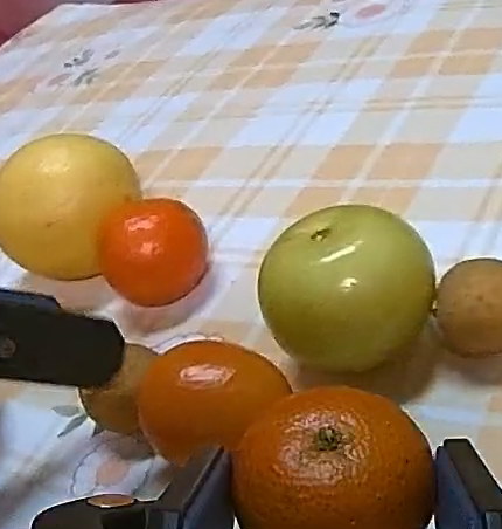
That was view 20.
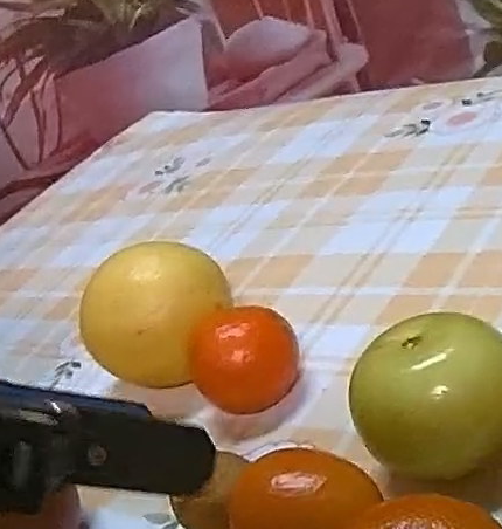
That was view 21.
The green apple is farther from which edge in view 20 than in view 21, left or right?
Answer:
Right.
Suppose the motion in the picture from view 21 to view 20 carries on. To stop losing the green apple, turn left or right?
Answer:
Left.
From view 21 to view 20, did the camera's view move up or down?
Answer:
Down.
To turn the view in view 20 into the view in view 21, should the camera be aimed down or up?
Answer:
Up.
